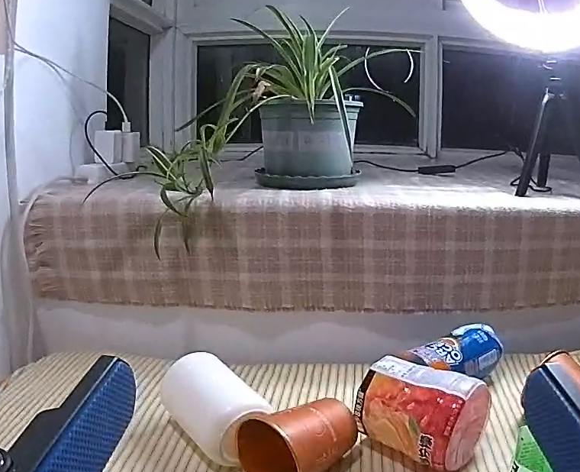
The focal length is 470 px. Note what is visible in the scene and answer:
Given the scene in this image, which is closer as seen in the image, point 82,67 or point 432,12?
point 82,67

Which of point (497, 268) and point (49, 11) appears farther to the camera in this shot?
point (49, 11)

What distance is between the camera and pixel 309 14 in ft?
3.764

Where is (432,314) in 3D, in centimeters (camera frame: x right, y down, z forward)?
(16.9, 9.4, 54.0)

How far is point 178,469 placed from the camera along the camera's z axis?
0.357 m

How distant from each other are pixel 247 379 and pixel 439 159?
88.2cm

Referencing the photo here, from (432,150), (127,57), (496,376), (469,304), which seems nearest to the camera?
(496,376)

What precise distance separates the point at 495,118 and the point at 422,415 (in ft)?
3.632

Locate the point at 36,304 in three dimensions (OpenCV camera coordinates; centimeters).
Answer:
(-34.9, 9.3, 57.3)

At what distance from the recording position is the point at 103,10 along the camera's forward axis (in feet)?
2.414

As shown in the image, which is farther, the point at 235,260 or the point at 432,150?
the point at 432,150

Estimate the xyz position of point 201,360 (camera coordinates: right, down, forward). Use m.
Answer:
(-0.081, 0.113, 0.412)

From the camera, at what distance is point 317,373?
0.522m

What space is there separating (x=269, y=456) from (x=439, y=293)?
283 mm

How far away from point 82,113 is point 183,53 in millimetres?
553

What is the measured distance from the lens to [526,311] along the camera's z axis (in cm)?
53.4

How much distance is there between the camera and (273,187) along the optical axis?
1.998 ft

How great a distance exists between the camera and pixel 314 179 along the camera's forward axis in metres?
0.589

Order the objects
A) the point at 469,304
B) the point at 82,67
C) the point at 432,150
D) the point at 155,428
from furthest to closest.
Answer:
1. the point at 432,150
2. the point at 82,67
3. the point at 469,304
4. the point at 155,428

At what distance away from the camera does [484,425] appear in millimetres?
366

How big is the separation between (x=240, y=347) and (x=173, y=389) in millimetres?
180

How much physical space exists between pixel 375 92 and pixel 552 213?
0.799 metres

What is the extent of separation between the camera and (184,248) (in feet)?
1.768
